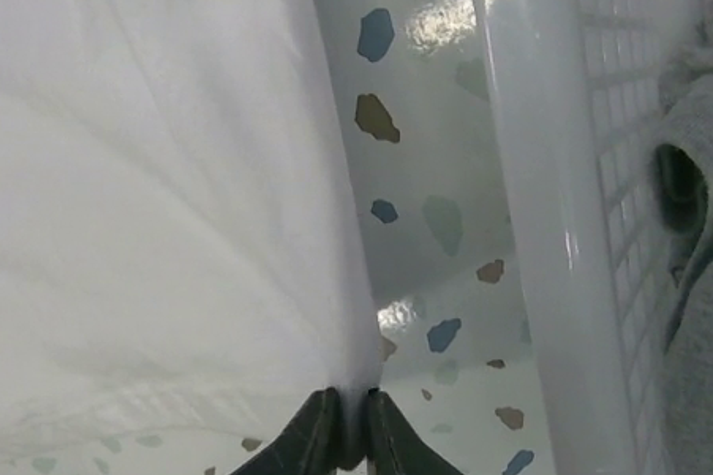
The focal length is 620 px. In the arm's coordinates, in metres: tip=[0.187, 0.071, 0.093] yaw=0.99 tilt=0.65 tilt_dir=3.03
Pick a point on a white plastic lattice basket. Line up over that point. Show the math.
White plastic lattice basket: pixel (584, 19)
Spot straight below the gripper: (349, 406)
Gap right in the picture ≈ 0.046 m
Gap up in the picture ≈ 0.079 m
Picture right, in the arm's axes = (cos(yaw), sin(yaw)) = (cos(0.99), sin(0.99)) = (0.549, 0.836)
Picture up, in the arm's axes = (-sin(yaw), cos(yaw)) = (-0.836, 0.549)
Move = gap right × picture right + gap up × picture up = 0.046 × (0.549, 0.836) + 0.079 × (-0.836, 0.549) = (-0.041, 0.082) m
Target = tip + move = (0.187, 0.071) + (-0.041, 0.082) = (0.146, 0.153) m
Length of the move = √((-0.041)² + 0.082²) = 0.092 m
Lined up before the move (within 0.02 m)? 0.092 ≥ 0.02, so no
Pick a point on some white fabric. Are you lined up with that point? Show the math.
White fabric: pixel (98, 238)
Spot straight below the gripper: (349, 406)
Gap right in the picture ≈ -0.139 m
Gap up in the picture ≈ 0.021 m
Picture right, in the arm's axes = (cos(yaw), sin(yaw)) = (cos(0.99), sin(0.99)) = (0.549, 0.836)
Picture up, in the arm's axes = (-sin(yaw), cos(yaw)) = (-0.836, 0.549)
Move = gap right × picture right + gap up × picture up = -0.139 × (0.549, 0.836) + 0.021 × (-0.836, 0.549) = (-0.094, -0.105) m
Target = tip + move = (0.187, 0.071) + (-0.094, -0.105) = (0.093, -0.034) m
Length of the move = √((-0.094)² + (-0.105)²) = 0.141 m
Lined up (within 0.02 m)? 0.141 ≥ 0.02, so no
